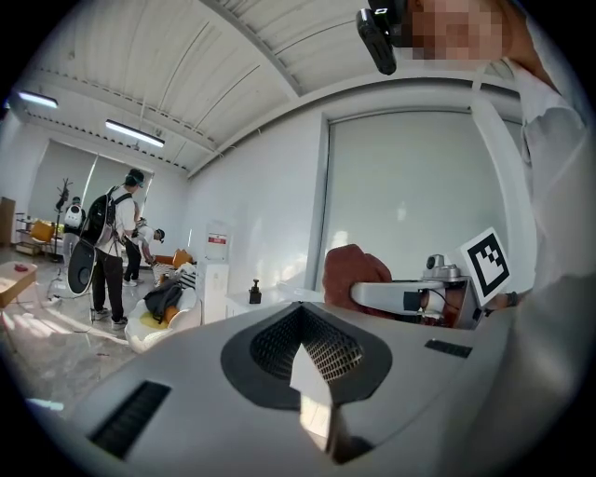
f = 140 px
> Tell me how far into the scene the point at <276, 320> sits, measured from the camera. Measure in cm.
Roughly 8.4 centimetres from the viewpoint.
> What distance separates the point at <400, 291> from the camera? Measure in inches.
4.6 inches.
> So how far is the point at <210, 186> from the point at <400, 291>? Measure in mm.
~3170 millimetres
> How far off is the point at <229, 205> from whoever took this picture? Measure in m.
About 1.899 metres.
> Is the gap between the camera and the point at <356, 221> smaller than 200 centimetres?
Yep.
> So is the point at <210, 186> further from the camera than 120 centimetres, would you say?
Yep.
